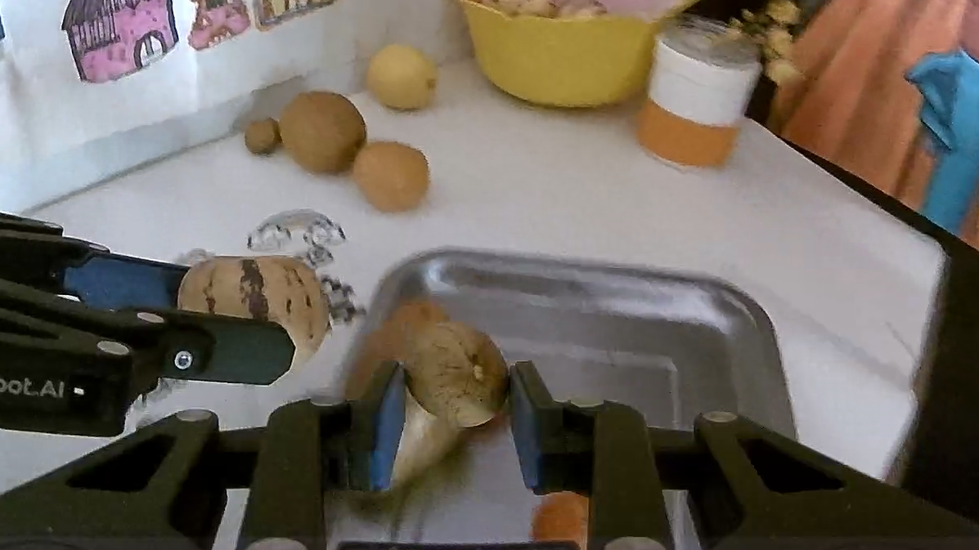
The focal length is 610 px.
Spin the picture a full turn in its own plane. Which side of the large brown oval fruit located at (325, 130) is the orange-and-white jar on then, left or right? Right.
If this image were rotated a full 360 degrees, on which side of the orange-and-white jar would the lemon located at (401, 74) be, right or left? Left.
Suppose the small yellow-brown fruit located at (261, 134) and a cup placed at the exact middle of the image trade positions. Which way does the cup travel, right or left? Left.
